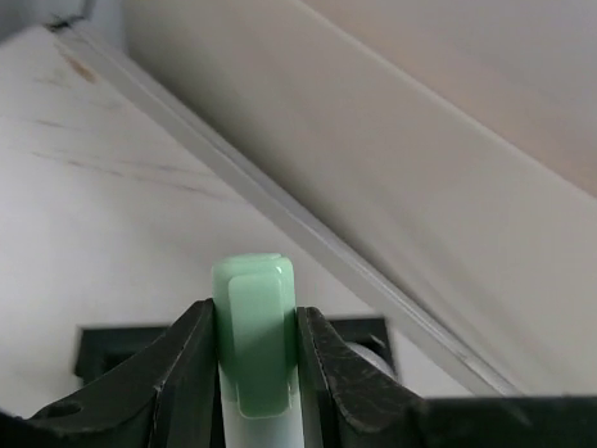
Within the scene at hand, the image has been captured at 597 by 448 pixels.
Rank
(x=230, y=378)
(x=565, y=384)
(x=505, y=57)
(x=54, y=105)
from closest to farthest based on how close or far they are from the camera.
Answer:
(x=230, y=378)
(x=505, y=57)
(x=54, y=105)
(x=565, y=384)

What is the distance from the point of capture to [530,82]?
32.4 cm

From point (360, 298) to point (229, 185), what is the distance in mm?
166

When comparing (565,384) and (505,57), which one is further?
(565,384)

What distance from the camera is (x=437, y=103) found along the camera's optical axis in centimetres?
36.4

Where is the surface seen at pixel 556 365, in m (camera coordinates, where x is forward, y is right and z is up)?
(0.470, 0.242, -0.133)

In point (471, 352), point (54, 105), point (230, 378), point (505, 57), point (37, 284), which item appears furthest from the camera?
point (471, 352)

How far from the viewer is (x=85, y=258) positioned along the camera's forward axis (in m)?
0.39

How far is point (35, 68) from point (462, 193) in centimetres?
37.8

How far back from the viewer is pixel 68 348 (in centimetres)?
35.5

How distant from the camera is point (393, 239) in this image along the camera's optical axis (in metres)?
0.49

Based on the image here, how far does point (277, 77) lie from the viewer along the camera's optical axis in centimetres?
44.3

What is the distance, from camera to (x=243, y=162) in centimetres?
50.8

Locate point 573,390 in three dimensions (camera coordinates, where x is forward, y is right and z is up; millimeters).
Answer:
(483, 265, -161)

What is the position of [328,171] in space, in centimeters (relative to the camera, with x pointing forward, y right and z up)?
(47.9, 2.7, 4.9)

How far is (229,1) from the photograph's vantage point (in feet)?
1.39

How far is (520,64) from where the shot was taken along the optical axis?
1.052 feet

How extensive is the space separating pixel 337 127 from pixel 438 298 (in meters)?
0.20

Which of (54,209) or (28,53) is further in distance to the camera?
(28,53)

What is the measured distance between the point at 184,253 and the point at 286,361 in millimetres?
299

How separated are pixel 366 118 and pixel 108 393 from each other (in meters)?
0.36

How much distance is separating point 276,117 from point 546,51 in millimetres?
237

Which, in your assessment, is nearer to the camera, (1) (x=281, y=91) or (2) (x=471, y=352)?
(1) (x=281, y=91)
